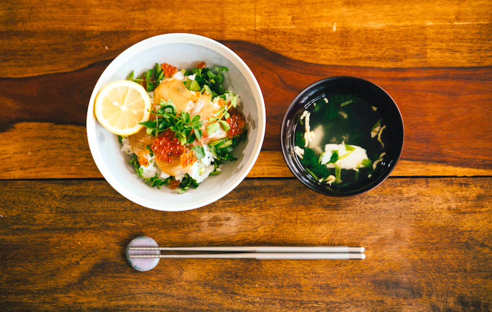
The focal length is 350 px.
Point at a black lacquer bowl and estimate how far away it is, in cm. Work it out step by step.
Position in the image: (363, 94)
Edges: (280, 138), (402, 121)
Size in pixels = sqrt((402 - 280)^2 + (138 - 121)^2) = 123 px
Real size: about 12.6 cm
Depth = focal length * real size / size in pixels = 350 * 12.6 / 123 = 35.9 cm
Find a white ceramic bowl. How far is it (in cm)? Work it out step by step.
Position in the image: (179, 59)
Edges: (137, 203), (218, 43)
Size in pixels = sqrt((218 - 137)^2 + (203 - 43)^2) = 179 px
Real size: about 16.5 cm
Depth = focal length * real size / size in pixels = 350 * 16.5 / 179 = 32.3 cm
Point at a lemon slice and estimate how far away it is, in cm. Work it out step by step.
Position in the image: (122, 107)
Edges: (95, 112), (150, 102)
Size in pixels = sqrt((150 - 95)^2 + (112 - 102)^2) = 56 px
Real size: about 4.9 cm
Depth = focal length * real size / size in pixels = 350 * 4.9 / 56 = 30.6 cm
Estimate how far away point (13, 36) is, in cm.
39.4
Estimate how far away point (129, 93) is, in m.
0.315
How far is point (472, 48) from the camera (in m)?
0.385
